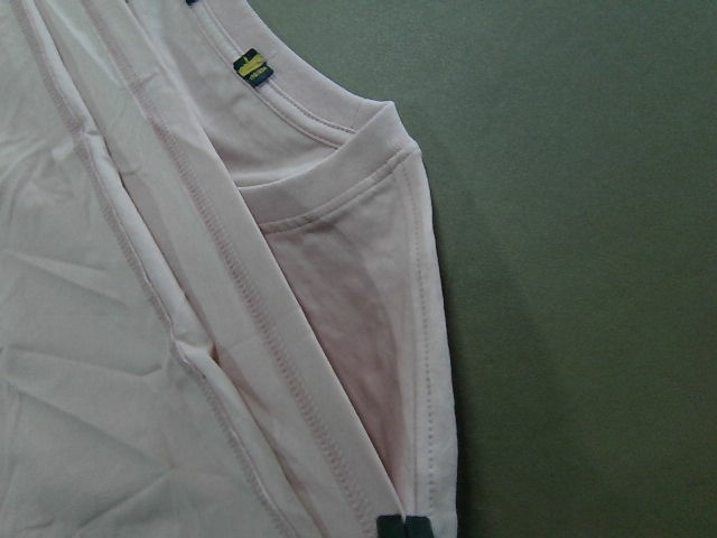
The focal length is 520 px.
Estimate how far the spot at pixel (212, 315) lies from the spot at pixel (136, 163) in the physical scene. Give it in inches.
Around 3.1 inches.
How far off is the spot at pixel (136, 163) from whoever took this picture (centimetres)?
Around 23.0 centimetres.
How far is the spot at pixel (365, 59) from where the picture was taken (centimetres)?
Around 21.2 centimetres.
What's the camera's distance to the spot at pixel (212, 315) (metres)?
Around 0.211 metres.
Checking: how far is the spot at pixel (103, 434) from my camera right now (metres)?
Around 0.219 metres.
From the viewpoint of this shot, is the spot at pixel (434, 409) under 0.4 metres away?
Yes.
